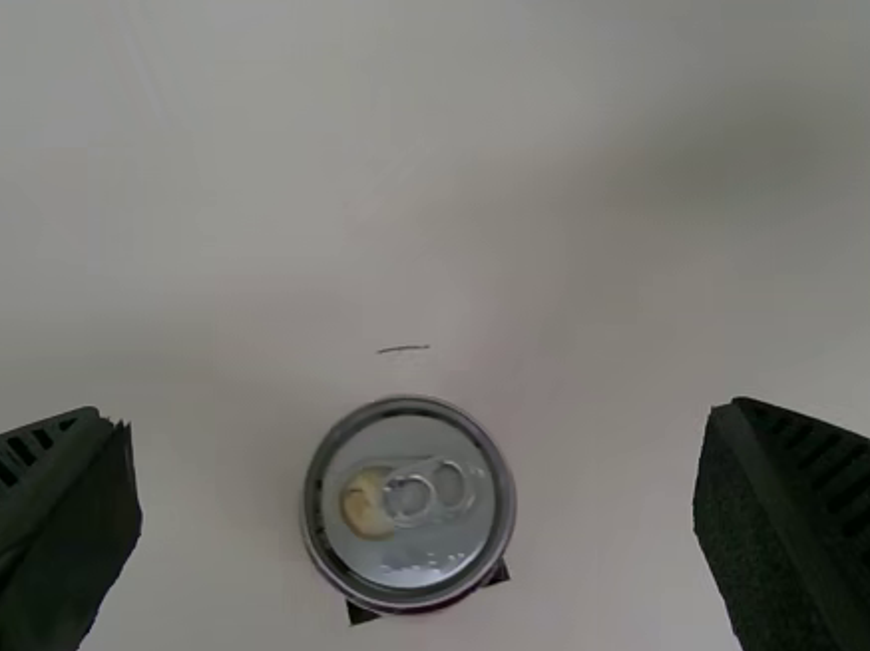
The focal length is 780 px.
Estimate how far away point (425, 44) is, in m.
0.43
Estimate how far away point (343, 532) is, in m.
0.34
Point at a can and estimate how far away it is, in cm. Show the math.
Position in the image: (409, 540)
Edges: (409, 399), (409, 612)
Size in the image = 612 − 399 = 213 px
Actual size ≈ 9.5 cm
Distance = focal length × actual size ÷ size in the image = 780 × 9.5 ÷ 213 = 34.8 cm
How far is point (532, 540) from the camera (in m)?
0.35
